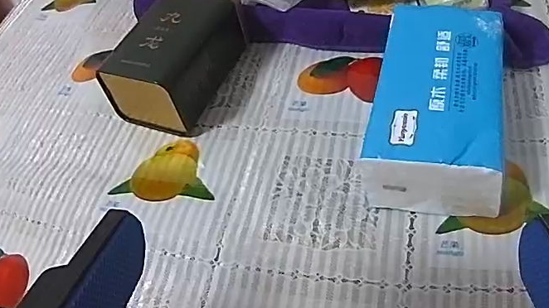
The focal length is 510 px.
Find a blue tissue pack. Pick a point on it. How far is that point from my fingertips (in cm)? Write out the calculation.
Where the fingertips would meet: at (336, 218), depth ≈ 12.9 cm
Blue tissue pack: at (429, 156), depth ≈ 29.4 cm
Forward = object depth - fingertip depth = 29.4 - 12.9 = 16.5 cm
Right of the fingertips ≈ 5.6 cm
Down from the fingertips ≈ 0.9 cm
Straight-line distance = √(forward² + right² + down²) = √(16.5² + 5.6² + 0.9²) = 17.4 cm
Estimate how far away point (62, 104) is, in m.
0.448
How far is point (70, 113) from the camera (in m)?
0.437
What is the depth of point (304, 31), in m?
0.451
